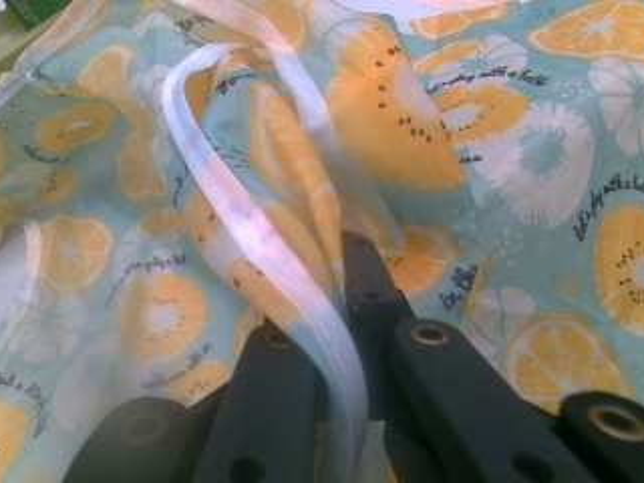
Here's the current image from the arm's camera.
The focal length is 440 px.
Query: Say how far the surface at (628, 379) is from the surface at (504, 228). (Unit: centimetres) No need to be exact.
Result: Approximately 6 cm.
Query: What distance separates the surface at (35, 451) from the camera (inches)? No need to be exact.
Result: It's about 7 in away.
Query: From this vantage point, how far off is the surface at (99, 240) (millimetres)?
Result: Approximately 217 mm.
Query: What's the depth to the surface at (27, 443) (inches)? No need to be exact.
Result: Depth: 7 in.
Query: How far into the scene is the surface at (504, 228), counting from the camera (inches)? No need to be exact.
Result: Depth: 7 in.
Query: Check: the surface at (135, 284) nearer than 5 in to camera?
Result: no
